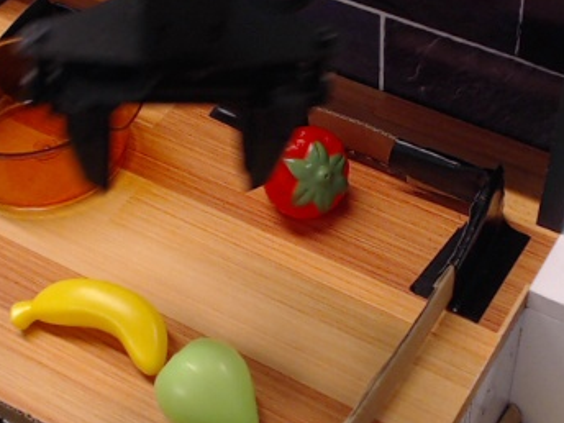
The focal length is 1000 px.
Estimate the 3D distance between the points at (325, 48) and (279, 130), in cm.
3.5
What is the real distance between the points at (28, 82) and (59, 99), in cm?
1.4
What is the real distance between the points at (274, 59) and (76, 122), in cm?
6.7
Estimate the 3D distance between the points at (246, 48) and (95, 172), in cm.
7.3
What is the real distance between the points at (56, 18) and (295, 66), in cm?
7.9
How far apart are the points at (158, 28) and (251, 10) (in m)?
0.043
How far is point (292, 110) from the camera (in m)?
0.338
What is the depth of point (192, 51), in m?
0.311
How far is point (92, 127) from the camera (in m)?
0.327
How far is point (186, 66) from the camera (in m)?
0.314
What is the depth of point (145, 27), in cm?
30.0
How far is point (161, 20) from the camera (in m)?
0.298
